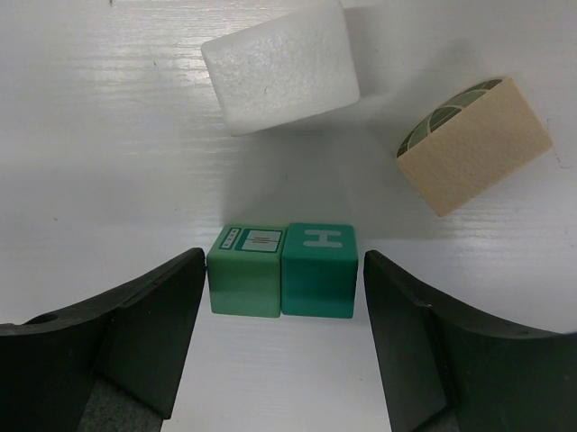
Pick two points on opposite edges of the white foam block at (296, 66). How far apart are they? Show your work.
Physical size ≈ 4.4 cm
Opposite edges: (215, 92), (350, 49)
Size in pixels = √((350 - 215)² + (92 - 49)²) = 142 px
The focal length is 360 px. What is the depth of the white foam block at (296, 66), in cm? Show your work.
Distance = focal length · physical size / size in pixels = 360 · 4.4 / 142 = 11.2 cm
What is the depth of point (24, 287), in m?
0.190
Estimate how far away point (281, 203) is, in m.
0.158
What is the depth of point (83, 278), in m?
0.184
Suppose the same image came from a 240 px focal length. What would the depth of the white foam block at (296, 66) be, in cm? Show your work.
Distance = focal length · physical size / size in pixels = 240 · 4.4 / 142 = 7.4 cm
